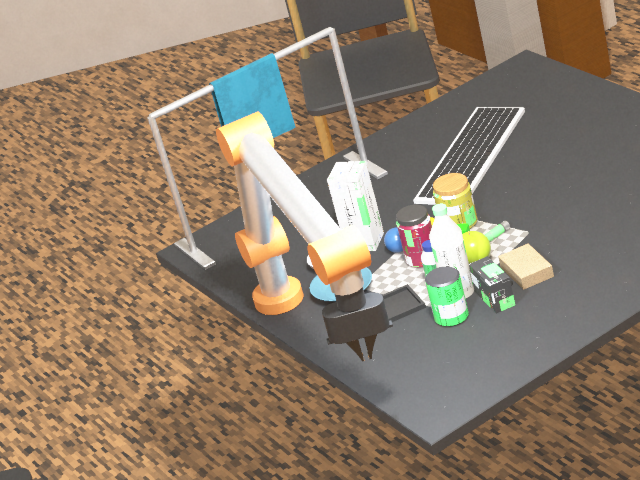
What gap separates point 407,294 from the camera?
3.82 meters

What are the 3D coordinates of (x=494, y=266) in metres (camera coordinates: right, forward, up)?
(0.371, 3.706, -0.056)

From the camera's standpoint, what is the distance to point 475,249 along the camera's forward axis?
3811mm

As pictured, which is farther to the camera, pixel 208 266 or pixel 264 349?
pixel 264 349

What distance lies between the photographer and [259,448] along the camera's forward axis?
4.94 m

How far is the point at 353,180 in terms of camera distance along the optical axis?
391.0 centimetres

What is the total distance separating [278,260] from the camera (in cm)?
384.3

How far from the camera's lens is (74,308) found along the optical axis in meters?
5.80

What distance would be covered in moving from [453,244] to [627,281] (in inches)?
14.75

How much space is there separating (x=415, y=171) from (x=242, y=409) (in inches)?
46.01

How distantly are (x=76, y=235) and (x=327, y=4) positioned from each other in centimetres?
124.0

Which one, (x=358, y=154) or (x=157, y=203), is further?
(x=157, y=203)

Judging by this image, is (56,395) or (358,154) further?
(56,395)

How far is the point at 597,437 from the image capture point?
182.72 inches

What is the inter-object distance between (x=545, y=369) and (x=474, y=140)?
95.3cm

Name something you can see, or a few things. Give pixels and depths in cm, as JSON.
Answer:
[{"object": "tray", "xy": [402, 302], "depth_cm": 380.0}, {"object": "box", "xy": [526, 266], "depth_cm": 375.7}]

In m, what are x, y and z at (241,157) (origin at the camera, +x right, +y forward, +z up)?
(-0.160, 3.546, 0.168)

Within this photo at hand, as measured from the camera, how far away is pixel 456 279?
11.937ft
